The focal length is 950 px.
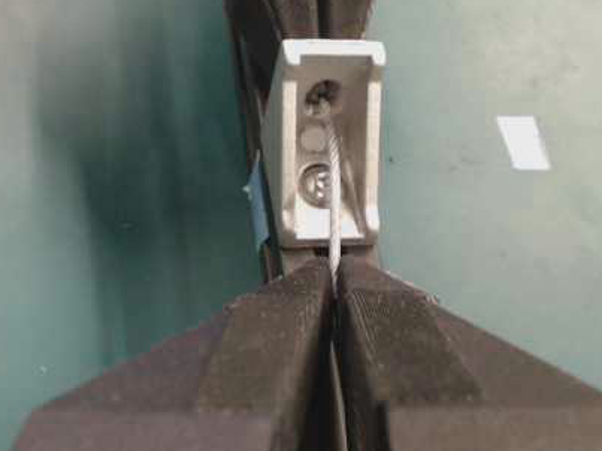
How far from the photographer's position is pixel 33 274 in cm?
20.7

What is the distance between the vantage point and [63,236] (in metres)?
0.213

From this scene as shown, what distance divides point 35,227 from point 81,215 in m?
0.011

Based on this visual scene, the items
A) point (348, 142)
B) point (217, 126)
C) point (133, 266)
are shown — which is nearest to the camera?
point (348, 142)

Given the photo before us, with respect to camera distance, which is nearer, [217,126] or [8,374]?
[8,374]

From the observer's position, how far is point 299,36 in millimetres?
173

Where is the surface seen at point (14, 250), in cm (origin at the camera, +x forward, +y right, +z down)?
(20.9, -6.3, 0.5)

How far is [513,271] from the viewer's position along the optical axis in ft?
0.756

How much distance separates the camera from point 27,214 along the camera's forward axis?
215 millimetres

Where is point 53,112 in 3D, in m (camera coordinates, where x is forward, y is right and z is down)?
(0.232, -0.060, -0.027)

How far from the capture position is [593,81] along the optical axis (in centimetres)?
27.3

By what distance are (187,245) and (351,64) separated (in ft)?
0.216

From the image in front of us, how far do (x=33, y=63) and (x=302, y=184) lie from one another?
0.311ft

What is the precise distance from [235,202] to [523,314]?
9.9 cm

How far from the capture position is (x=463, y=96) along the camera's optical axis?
0.261 m

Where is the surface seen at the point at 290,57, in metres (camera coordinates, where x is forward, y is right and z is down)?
(0.168, -0.002, -0.030)

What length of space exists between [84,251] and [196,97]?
5.4cm

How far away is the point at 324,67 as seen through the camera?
0.173m

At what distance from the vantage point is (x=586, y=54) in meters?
0.280

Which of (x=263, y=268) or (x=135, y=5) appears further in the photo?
(x=135, y=5)

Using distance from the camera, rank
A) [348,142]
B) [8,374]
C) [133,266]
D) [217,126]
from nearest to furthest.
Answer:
[8,374] < [348,142] < [133,266] < [217,126]

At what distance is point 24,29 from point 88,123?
35 millimetres

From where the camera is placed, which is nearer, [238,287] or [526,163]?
[238,287]
